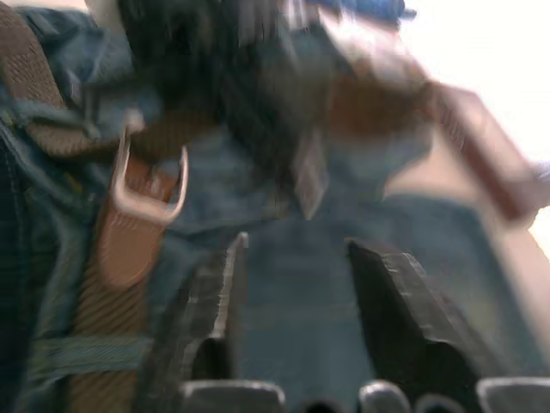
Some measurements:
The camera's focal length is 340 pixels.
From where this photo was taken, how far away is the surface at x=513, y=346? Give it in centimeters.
32.6 cm.
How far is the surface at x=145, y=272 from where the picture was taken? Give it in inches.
Depth: 6.8 in.
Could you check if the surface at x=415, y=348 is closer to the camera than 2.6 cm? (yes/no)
No
